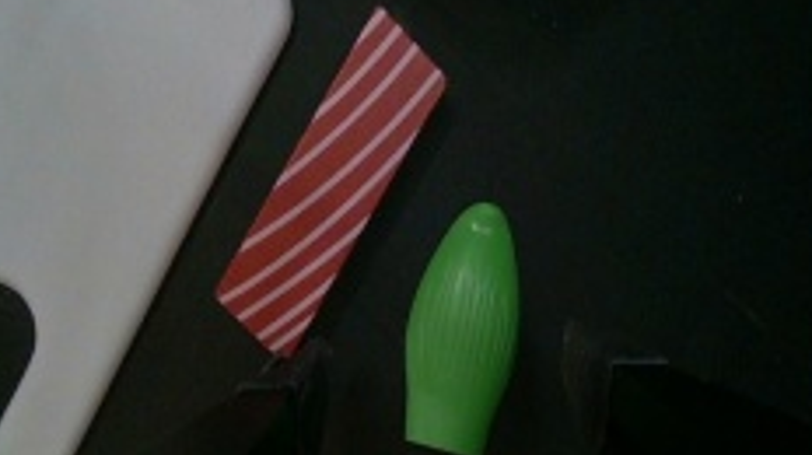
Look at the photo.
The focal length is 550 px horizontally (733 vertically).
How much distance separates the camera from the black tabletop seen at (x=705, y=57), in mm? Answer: around 169 mm
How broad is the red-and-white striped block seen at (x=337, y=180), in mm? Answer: around 25 mm
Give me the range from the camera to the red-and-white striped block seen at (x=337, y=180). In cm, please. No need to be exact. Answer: around 16 cm
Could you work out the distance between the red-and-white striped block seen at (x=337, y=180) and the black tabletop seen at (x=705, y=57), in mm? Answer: around 116 mm
